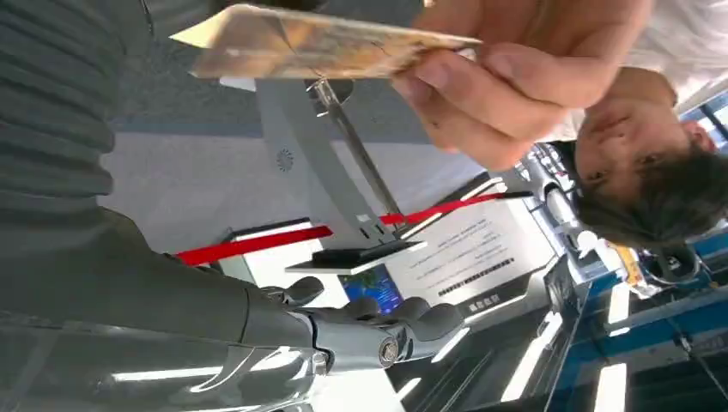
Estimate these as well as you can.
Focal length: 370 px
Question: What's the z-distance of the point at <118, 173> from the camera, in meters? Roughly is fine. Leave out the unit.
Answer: 1.8

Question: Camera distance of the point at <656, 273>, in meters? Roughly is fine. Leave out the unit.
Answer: 1.6

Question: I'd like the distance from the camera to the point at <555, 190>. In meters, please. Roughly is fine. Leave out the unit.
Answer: 1.7

